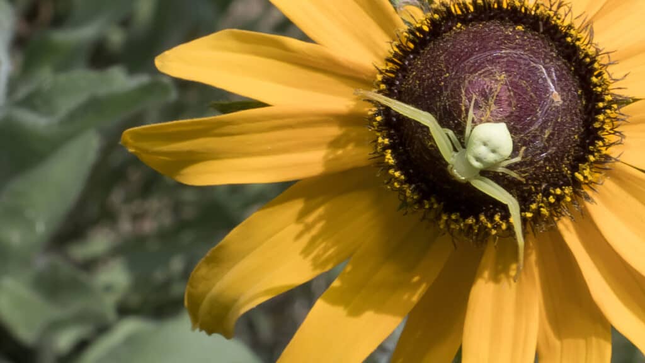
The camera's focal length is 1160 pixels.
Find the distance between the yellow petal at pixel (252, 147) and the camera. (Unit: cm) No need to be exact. 8 centimetres
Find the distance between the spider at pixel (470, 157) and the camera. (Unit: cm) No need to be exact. 7 centimetres
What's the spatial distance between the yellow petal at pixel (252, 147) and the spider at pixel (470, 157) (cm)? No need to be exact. 2 centimetres
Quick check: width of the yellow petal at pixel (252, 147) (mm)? 5 millimetres
